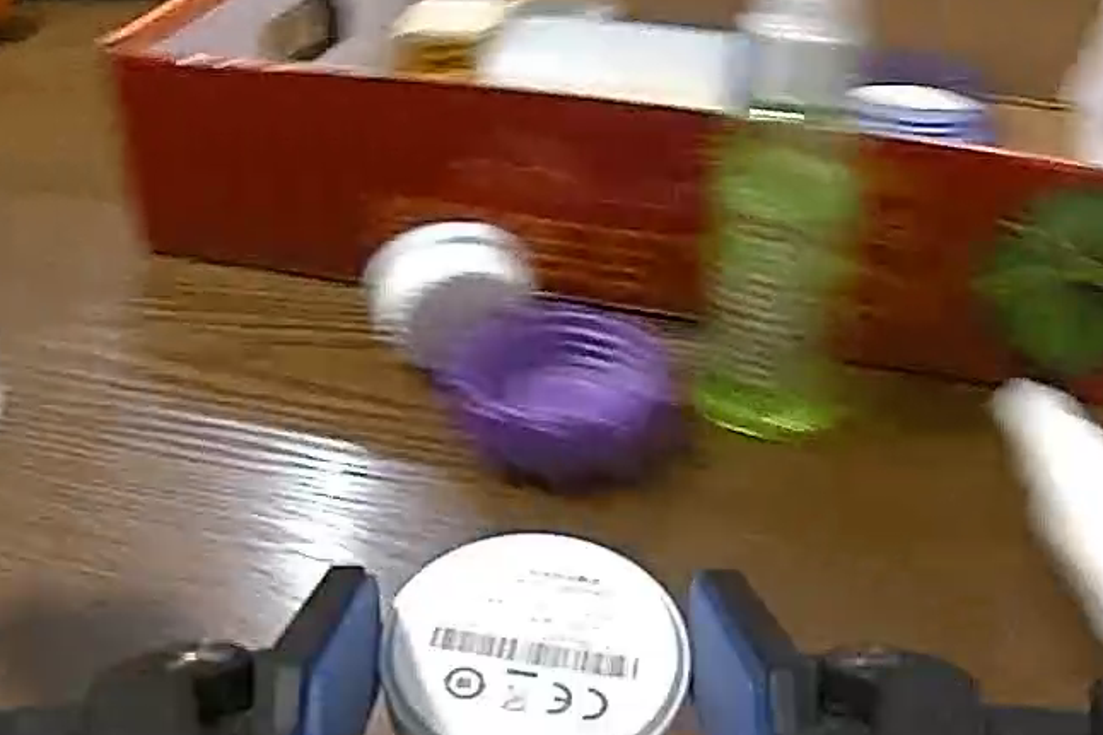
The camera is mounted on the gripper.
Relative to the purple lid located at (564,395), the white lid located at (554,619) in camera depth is closer.
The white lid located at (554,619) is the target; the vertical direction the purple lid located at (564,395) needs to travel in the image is down.
